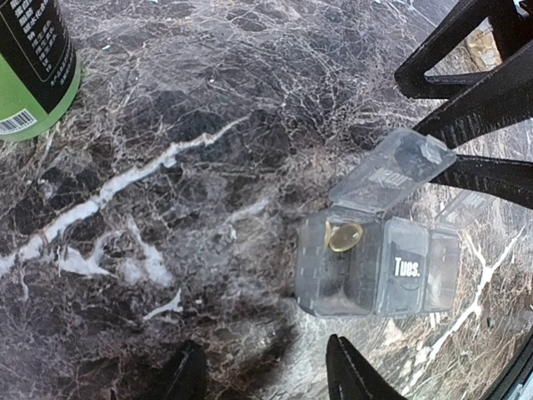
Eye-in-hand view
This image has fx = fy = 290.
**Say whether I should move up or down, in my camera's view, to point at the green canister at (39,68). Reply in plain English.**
Go up.

